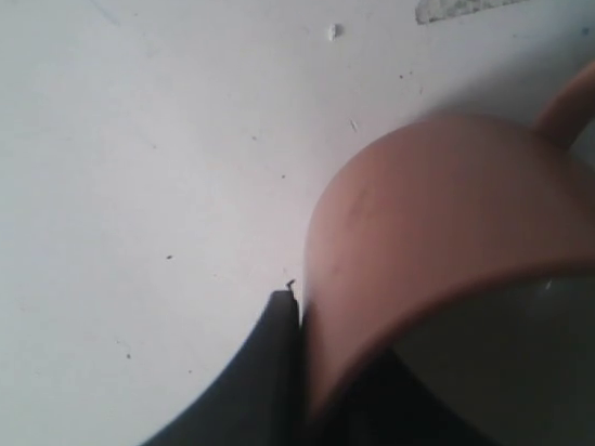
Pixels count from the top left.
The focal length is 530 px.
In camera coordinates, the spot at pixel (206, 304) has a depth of 18.2 cm.
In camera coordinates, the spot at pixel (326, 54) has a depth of 15.0 cm.
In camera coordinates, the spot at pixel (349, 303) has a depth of 9.1 cm.
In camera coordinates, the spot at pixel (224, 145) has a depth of 16.2 cm.
